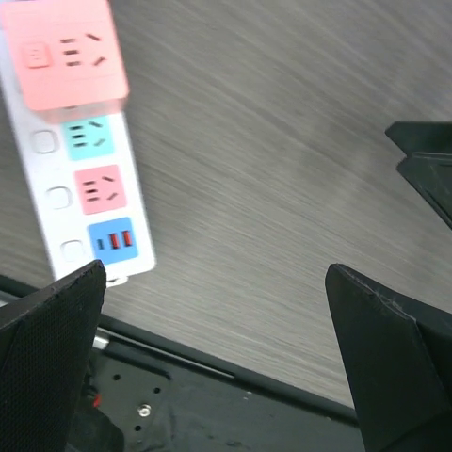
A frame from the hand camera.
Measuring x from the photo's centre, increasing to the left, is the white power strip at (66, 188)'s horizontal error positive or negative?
positive

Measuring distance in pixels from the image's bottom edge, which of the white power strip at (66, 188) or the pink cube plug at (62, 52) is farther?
the pink cube plug

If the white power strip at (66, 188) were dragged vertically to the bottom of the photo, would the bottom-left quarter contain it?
yes

